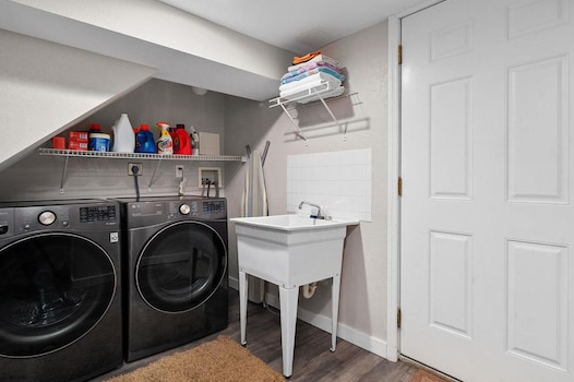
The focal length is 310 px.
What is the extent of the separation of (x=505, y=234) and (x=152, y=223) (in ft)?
6.44

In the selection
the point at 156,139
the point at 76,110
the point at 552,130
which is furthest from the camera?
the point at 156,139

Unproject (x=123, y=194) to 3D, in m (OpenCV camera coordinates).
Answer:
(-1.34, 0.03, 2.59)

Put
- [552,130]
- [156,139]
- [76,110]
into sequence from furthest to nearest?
1. [156,139]
2. [76,110]
3. [552,130]

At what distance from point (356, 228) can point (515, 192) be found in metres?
0.93

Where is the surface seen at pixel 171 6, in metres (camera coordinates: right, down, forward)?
(-0.65, -1.06, 1.76)

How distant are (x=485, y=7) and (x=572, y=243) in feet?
3.90

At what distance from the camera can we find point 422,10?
1.75 metres

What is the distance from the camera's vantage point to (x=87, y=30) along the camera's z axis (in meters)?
1.56

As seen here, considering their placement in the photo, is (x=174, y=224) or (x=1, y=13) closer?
(x=1, y=13)

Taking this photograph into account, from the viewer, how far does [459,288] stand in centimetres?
166

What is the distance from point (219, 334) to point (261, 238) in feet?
2.88

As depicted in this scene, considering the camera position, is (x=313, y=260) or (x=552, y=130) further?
(x=313, y=260)

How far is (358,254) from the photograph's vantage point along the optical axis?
82.7 inches

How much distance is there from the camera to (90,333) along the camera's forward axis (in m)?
1.76

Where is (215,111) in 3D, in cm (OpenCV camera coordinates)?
(-74, -82, 322)

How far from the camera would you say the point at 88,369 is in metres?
1.75

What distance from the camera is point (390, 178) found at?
6.25 feet

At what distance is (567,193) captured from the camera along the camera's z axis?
1.31 m

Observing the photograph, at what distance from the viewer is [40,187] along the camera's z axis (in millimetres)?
2200

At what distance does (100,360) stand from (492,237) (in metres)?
2.21

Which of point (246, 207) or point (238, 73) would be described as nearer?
point (238, 73)

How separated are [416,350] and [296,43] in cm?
217
